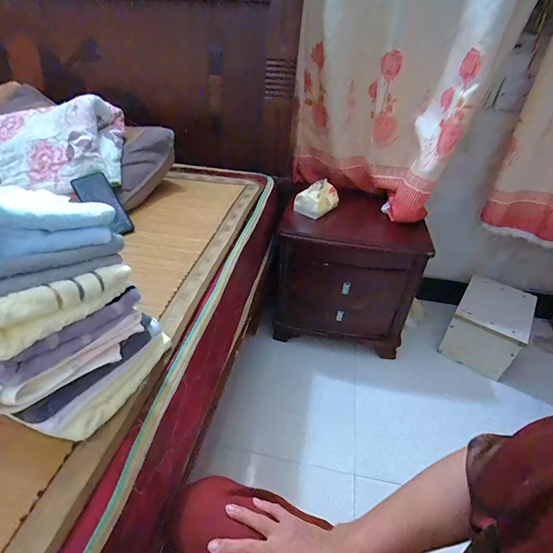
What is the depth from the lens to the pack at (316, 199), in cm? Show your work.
Edge pixels: (295, 212), (334, 187)
Physical span across the view ~ 15.1 cm
Span in pixels = sqrt((334 - 295)**2 + (212 - 187)**2) = 46 px
Focal length ~ 340 px
Depth = focal length * physical span / span in pixels = 340 * 15.1 / 46 = 111.6 cm
